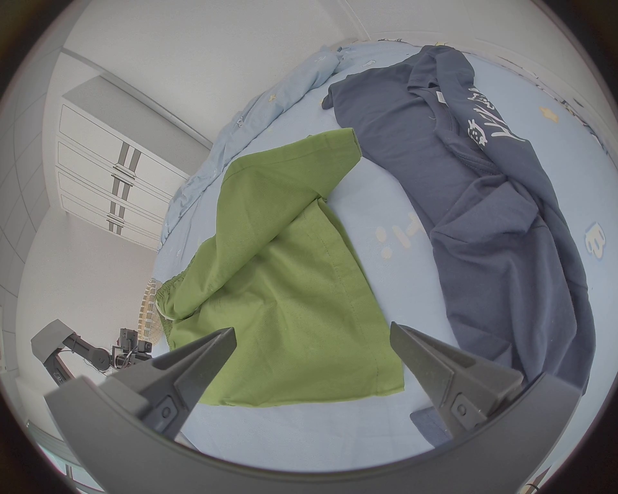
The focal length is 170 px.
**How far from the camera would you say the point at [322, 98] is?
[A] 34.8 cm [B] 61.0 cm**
[A] 34.8 cm

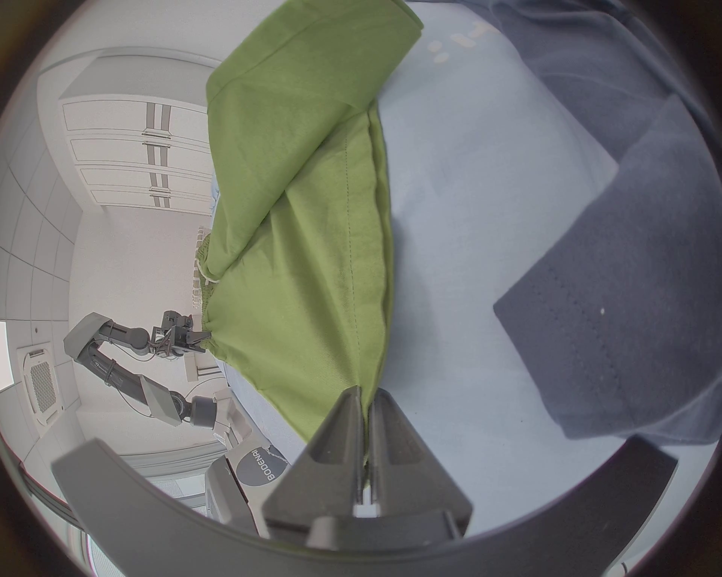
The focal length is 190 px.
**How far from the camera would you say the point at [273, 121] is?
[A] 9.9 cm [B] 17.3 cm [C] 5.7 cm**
[A] 9.9 cm

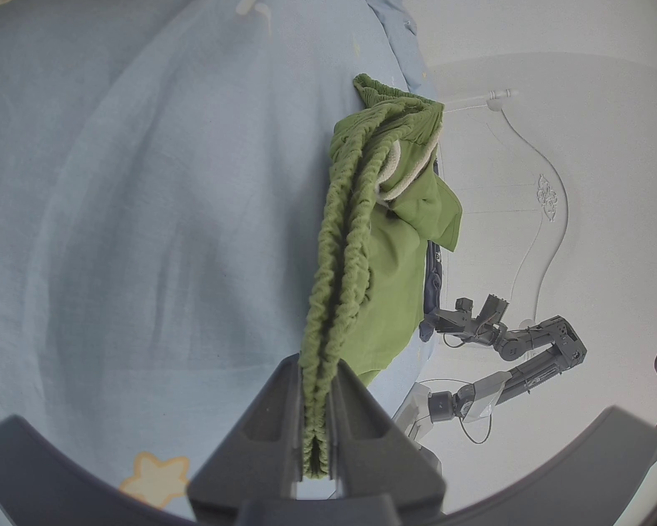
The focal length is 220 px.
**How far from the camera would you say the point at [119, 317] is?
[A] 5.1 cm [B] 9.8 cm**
[A] 5.1 cm

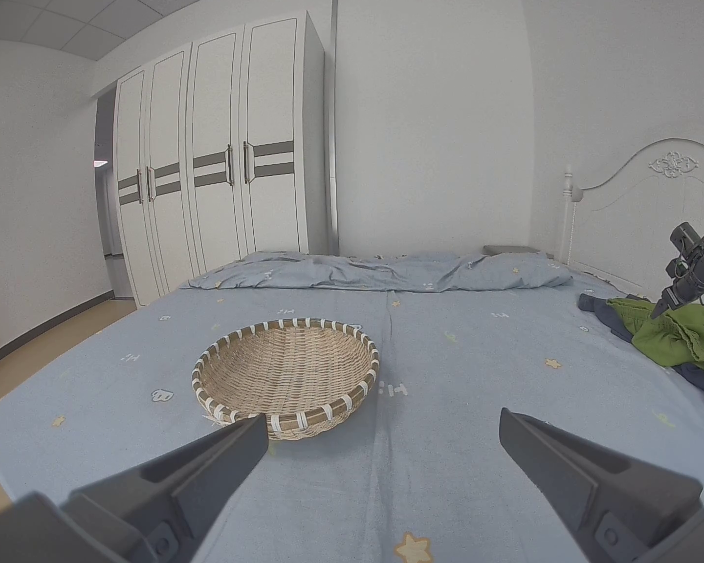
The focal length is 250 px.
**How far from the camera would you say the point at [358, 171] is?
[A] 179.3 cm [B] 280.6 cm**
[A] 179.3 cm

